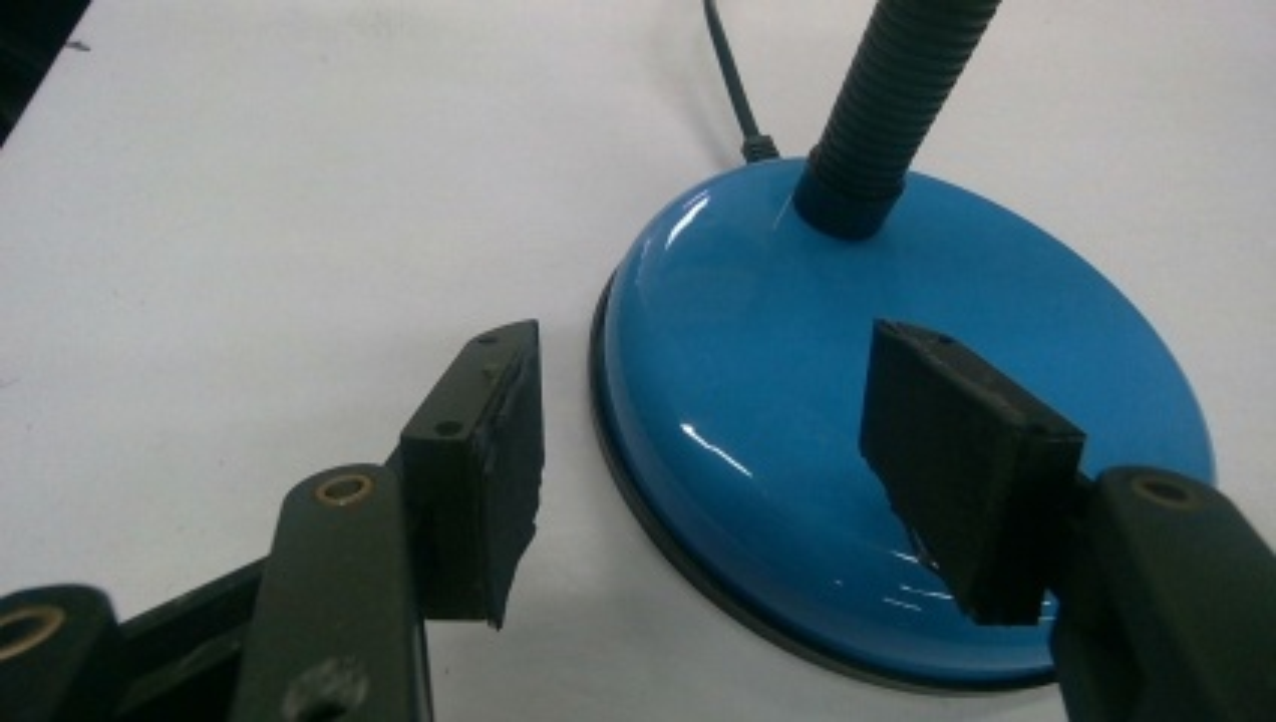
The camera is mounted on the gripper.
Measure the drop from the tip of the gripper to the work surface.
38 millimeters
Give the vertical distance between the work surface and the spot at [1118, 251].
0 millimeters
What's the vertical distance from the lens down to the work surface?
123 millimeters
